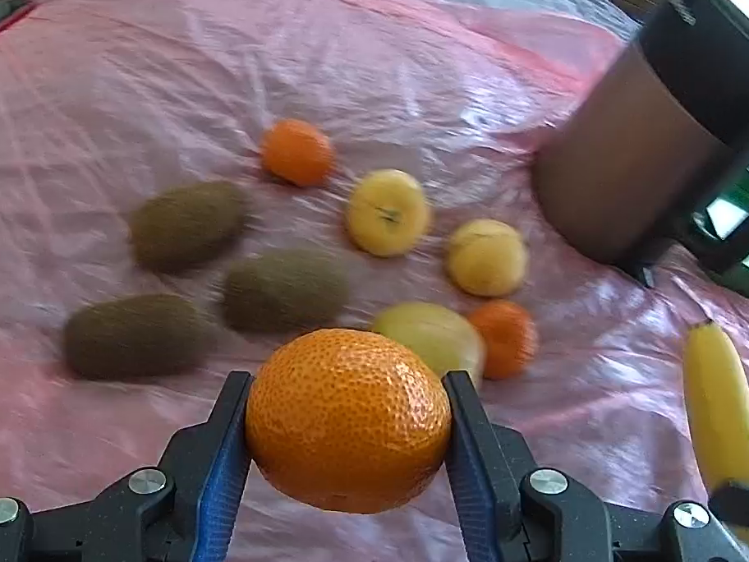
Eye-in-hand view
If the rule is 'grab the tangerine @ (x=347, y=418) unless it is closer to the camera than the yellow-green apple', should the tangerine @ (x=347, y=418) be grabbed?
no
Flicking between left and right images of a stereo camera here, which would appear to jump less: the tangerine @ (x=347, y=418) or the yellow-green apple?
the yellow-green apple
